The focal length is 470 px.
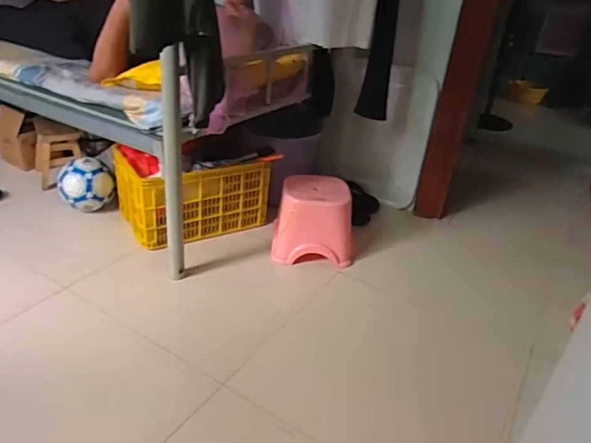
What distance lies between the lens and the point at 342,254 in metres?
1.542

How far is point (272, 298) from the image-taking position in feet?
5.043

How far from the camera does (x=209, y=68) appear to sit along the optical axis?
1082 millimetres

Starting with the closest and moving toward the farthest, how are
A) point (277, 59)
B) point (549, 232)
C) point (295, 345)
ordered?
1. point (295, 345)
2. point (277, 59)
3. point (549, 232)

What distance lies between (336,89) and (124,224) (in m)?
0.971

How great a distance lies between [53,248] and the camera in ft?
5.927

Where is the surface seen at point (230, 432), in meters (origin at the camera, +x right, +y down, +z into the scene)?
(-0.136, 0.439, 0.987)

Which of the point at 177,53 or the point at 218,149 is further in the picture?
the point at 218,149

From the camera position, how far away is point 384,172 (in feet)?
6.279

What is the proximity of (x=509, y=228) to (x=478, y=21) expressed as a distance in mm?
743

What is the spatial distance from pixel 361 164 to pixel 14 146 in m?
1.428

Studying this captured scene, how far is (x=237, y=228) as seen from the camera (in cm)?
170.9

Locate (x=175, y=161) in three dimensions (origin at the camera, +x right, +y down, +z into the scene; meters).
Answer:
(-0.320, -0.161, 1.259)

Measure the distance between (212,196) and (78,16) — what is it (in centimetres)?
88.1

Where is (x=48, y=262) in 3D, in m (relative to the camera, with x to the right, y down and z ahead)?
(-0.948, 0.157, 1.804)

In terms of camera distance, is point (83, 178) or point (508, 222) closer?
point (83, 178)

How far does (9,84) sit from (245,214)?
90.2 centimetres

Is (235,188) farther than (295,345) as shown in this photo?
Yes

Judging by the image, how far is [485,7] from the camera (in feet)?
5.109

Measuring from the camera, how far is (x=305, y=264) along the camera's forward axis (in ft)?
5.011

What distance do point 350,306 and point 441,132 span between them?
2.430 feet

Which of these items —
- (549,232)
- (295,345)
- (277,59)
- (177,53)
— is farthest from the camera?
(549,232)

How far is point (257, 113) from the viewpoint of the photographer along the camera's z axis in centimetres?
149.8
